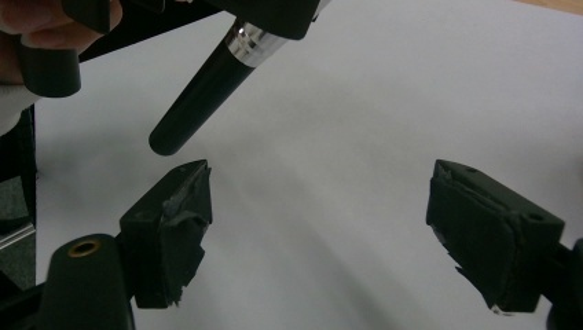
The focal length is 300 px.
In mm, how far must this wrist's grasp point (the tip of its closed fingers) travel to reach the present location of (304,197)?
86

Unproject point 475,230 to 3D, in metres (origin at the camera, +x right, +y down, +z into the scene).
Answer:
(0.046, 0.016, 0.074)

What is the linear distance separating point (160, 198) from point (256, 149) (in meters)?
0.161

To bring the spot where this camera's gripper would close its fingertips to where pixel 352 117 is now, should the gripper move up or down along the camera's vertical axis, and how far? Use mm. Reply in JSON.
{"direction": "up", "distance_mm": 45}

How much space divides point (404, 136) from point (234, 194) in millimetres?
130

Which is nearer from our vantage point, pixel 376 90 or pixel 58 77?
pixel 58 77

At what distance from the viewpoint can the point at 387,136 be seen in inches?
8.77

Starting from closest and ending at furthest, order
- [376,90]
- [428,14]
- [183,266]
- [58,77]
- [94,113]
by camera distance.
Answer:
1. [183,266]
2. [58,77]
3. [376,90]
4. [94,113]
5. [428,14]

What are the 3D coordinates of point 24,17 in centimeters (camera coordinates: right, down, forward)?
(-10.5, -5.8, 11.7)

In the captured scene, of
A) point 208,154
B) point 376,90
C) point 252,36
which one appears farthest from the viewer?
point 376,90

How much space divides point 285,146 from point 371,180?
71 mm

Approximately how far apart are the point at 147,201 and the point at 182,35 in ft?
1.256

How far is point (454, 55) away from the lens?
10.96 inches

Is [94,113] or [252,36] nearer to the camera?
[252,36]

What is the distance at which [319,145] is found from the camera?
0.745ft

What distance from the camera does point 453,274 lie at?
0.152m

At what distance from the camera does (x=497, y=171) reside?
0.188 m

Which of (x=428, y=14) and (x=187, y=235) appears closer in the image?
(x=187, y=235)

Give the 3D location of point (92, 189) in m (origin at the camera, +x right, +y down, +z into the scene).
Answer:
(-0.154, 0.019, 0.230)

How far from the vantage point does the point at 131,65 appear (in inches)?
14.02

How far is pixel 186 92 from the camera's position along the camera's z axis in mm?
129

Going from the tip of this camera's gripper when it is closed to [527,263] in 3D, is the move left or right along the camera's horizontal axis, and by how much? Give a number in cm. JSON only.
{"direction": "right", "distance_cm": 4.0}

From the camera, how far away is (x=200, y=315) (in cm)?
15.7

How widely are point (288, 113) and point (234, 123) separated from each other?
0.155ft

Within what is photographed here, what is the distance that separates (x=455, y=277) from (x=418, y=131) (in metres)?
0.108

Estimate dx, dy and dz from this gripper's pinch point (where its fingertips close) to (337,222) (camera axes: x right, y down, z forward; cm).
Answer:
(1.9, 2.8, 7.0)

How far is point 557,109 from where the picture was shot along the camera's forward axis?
0.709ft
